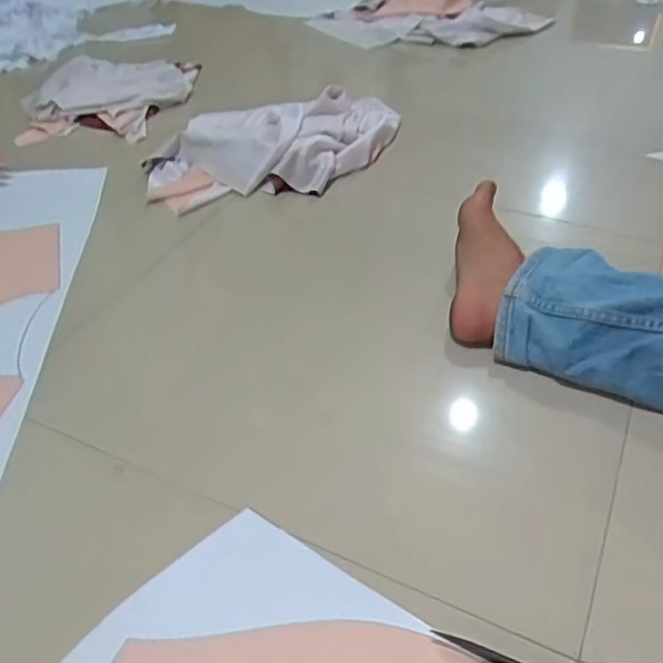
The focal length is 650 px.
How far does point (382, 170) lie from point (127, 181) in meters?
0.413

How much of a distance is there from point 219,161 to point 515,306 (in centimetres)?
57.8

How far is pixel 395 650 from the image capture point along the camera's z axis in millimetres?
479

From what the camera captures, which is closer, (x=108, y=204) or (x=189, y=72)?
(x=108, y=204)

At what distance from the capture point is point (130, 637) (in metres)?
0.496

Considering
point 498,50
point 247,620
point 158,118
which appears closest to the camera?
point 247,620

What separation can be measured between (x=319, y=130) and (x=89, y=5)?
1390mm

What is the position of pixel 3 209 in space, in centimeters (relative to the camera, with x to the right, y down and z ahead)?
(-51.8, -19.2, 102.6)

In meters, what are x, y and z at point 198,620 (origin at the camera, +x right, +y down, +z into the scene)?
(-0.103, 0.223, 0.504)

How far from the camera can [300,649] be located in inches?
19.18

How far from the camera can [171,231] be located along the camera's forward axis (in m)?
0.951

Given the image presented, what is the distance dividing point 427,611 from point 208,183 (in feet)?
2.398

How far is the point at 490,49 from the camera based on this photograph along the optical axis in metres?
1.619

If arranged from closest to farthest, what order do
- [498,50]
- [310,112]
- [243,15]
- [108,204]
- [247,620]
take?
1. [247,620]
2. [108,204]
3. [310,112]
4. [498,50]
5. [243,15]

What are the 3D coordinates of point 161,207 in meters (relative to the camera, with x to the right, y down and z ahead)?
(-0.261, -0.190, 1.002)

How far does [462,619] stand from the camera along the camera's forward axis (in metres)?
0.499

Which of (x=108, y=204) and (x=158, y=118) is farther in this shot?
(x=158, y=118)

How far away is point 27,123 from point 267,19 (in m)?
0.804

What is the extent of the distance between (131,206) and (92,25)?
1.250 metres

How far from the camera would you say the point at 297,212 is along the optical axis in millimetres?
996

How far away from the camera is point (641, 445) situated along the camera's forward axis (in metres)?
0.610

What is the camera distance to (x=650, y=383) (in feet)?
2.071

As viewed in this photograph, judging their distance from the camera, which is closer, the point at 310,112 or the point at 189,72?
the point at 310,112
